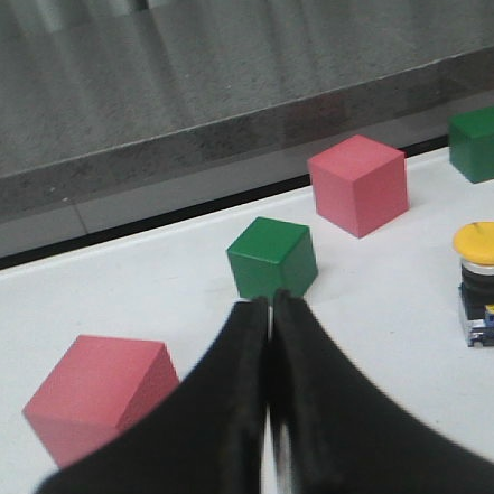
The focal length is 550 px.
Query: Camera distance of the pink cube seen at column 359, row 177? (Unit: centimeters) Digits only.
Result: 44.7
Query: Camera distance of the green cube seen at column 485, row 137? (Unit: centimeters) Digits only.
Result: 48.0
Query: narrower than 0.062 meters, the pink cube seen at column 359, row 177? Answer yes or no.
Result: no
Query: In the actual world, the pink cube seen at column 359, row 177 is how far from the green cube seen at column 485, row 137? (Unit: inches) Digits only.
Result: 4.9
